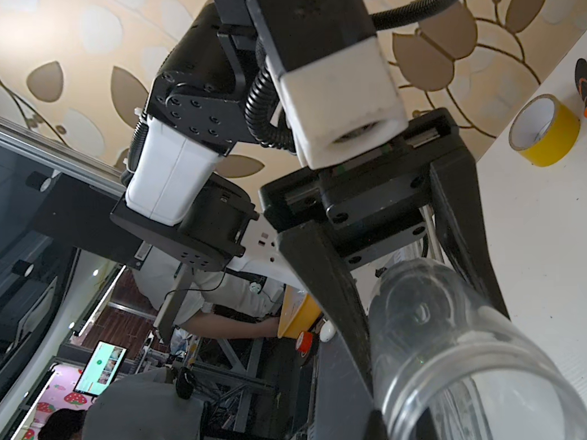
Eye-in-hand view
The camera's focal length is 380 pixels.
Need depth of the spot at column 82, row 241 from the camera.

Around 0.985 metres.

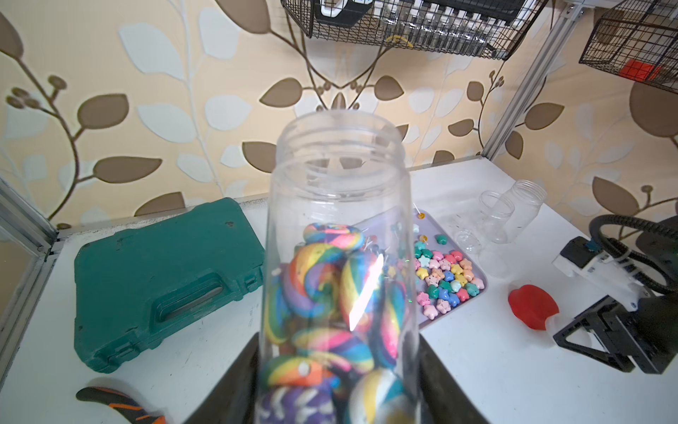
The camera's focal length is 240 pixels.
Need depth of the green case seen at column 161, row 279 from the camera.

Around 0.348 metres.

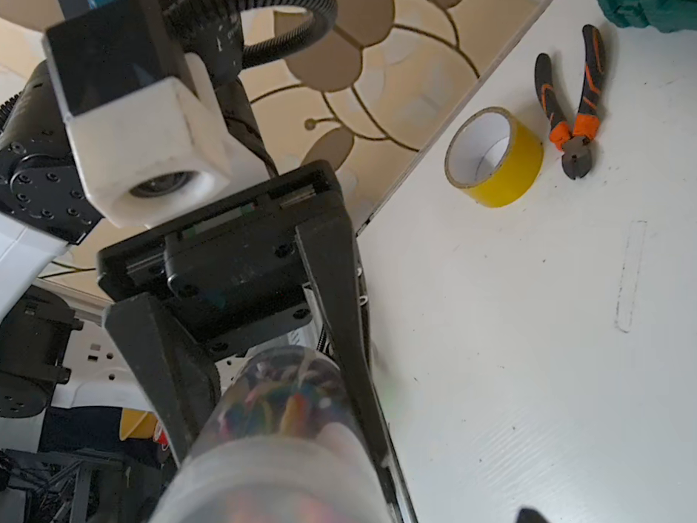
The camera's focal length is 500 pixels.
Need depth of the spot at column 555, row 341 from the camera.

Around 0.458 metres.

